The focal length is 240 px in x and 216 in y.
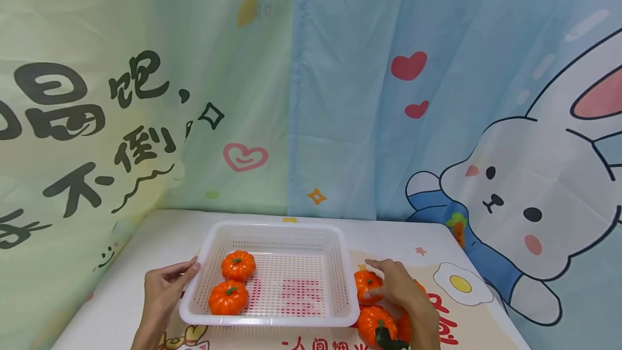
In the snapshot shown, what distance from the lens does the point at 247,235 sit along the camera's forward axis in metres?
0.663

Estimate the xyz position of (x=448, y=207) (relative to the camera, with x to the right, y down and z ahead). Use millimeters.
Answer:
(488, 120, 802)

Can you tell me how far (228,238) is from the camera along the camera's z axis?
2.140ft

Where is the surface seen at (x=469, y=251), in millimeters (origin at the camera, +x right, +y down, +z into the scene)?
(508, 259, 732)

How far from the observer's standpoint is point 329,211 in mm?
805

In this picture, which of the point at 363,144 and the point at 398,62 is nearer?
the point at 398,62

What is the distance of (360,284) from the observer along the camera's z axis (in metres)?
0.584

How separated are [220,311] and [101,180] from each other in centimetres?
38.5

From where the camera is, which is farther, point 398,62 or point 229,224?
point 229,224

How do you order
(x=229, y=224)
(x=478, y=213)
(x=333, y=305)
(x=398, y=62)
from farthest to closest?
(x=478, y=213) > (x=229, y=224) > (x=333, y=305) > (x=398, y=62)

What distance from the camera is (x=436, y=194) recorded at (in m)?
0.768

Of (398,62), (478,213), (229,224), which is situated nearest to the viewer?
(398,62)

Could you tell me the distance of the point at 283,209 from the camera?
0.813m

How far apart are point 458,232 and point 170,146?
2.986 feet

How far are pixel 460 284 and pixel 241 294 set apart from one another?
1.893ft

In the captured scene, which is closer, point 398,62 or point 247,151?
point 398,62

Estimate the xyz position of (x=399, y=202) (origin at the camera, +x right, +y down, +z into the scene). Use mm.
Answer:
(335, 103, 831)

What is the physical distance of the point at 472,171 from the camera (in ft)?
2.349

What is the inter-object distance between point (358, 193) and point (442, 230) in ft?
1.177

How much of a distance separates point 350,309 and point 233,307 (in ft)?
0.793

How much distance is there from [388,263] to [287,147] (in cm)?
39.6

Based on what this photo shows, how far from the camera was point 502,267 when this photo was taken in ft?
2.131

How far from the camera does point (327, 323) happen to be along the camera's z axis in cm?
45.2
